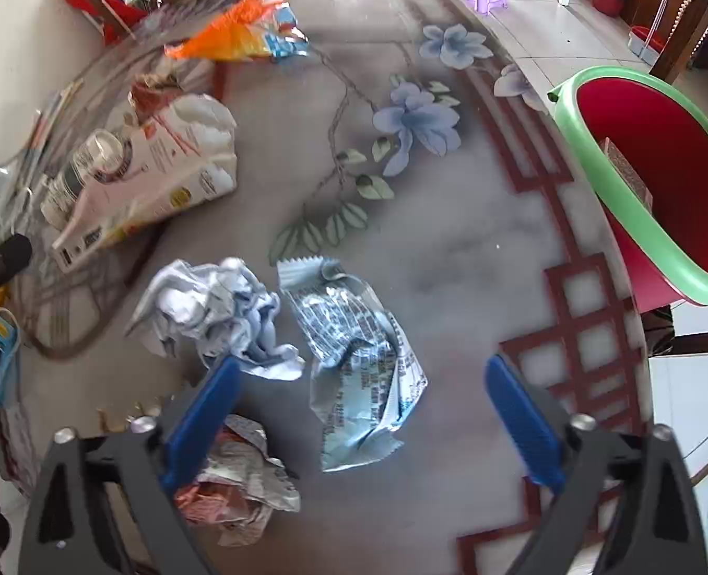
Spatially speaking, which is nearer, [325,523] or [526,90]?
[325,523]

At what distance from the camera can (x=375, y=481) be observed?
0.461 ft

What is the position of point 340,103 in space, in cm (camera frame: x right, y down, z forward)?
(-1.0, -12.4, 19.2)

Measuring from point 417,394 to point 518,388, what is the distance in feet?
0.195

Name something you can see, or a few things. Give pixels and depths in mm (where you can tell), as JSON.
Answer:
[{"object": "silver-blue wrapper", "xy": [360, 353], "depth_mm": 124}, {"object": "crushed foil packet", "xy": [240, 483], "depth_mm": 109}, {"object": "red bin", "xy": [679, 191]}, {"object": "crumpled white paper", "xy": [219, 311], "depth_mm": 121}]

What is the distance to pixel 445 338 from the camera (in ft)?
0.486

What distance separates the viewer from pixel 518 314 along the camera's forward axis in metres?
0.142

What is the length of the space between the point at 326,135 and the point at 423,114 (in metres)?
0.063

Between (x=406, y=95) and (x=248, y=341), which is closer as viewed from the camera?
(x=248, y=341)

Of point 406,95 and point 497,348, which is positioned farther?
point 406,95

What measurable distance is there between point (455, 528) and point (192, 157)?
0.883 ft

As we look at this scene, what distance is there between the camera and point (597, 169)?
0.507 feet

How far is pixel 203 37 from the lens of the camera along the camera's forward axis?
189mm

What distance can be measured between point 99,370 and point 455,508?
26.8 centimetres

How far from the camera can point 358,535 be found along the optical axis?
13.5 cm

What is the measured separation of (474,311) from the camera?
147 mm

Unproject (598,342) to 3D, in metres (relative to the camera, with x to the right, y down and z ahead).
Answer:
(0.124, 0.030, 0.127)

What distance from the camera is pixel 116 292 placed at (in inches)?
8.06
